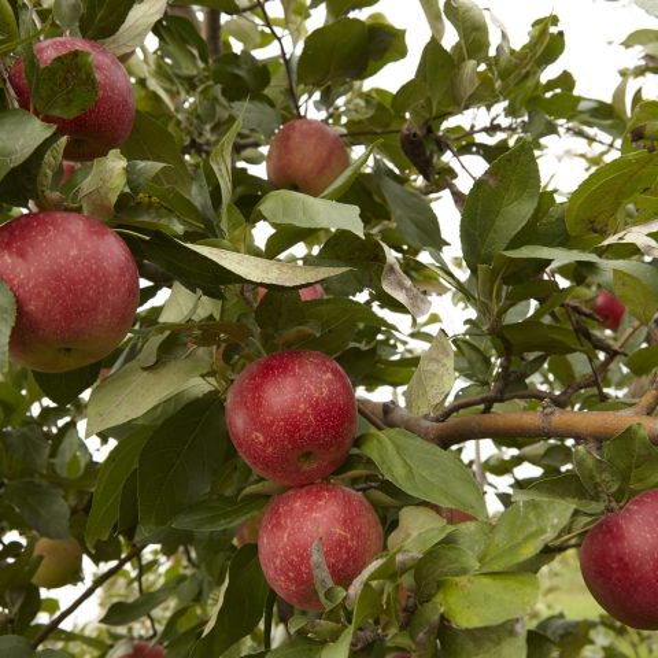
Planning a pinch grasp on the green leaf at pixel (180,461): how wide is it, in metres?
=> Around 0.046 metres
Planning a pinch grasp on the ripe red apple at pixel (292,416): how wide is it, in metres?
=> Around 0.074 metres
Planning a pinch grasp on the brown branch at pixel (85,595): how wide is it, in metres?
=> Around 0.006 metres
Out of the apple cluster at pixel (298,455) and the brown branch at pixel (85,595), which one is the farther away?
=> The brown branch
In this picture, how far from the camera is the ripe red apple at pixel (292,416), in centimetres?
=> Around 77.5 centimetres
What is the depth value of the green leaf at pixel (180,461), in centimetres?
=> Around 86.4 centimetres
